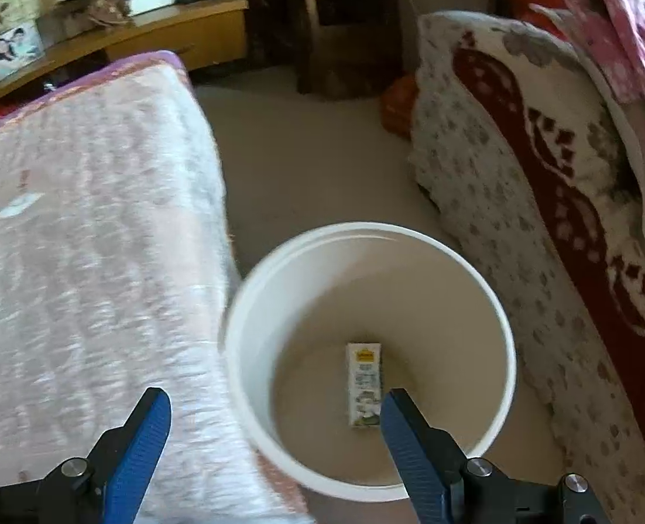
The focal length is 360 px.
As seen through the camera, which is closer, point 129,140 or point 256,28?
point 129,140

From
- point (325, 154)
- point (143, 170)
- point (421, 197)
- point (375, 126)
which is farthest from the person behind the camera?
point (375, 126)

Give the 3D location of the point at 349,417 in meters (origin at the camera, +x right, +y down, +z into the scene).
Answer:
(0.042, 0.212, 0.466)

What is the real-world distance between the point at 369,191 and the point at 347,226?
2.053 feet

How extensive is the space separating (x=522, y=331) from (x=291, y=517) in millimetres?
618

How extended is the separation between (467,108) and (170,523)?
72.8cm

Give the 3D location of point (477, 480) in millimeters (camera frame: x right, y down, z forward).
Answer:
(37, 47, 66)

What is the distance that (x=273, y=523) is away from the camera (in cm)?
13.9

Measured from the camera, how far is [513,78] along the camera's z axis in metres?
0.463

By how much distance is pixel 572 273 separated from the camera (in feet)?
1.373

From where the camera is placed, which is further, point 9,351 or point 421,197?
point 421,197

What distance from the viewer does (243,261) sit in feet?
2.735

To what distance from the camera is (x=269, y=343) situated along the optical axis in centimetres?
40.8

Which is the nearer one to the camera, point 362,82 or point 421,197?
point 421,197

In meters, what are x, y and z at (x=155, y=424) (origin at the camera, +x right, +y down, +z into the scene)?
(-0.049, 0.048, 0.091)

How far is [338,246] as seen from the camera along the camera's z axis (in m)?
0.380

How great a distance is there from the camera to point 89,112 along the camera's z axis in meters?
0.420

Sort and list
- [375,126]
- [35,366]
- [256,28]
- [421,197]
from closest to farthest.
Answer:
[35,366]
[421,197]
[375,126]
[256,28]

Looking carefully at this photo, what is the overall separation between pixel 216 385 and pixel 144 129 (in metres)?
0.320

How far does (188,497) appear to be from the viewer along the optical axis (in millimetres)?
147

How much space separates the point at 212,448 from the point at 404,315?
32.3cm

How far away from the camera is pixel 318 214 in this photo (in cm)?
92.1

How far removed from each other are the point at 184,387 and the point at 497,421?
0.247 metres
